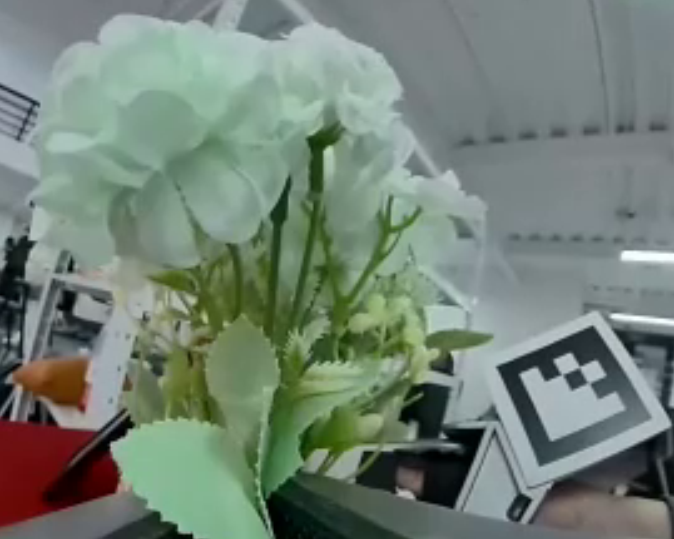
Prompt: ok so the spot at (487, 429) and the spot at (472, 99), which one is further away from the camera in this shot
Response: the spot at (472, 99)

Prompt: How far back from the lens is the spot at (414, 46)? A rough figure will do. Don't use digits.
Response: two hundred twenty-one centimetres

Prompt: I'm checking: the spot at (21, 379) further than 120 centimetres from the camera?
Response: no

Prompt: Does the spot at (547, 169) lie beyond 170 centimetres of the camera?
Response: yes

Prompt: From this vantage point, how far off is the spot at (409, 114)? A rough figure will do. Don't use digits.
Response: two hundred fifty-six centimetres

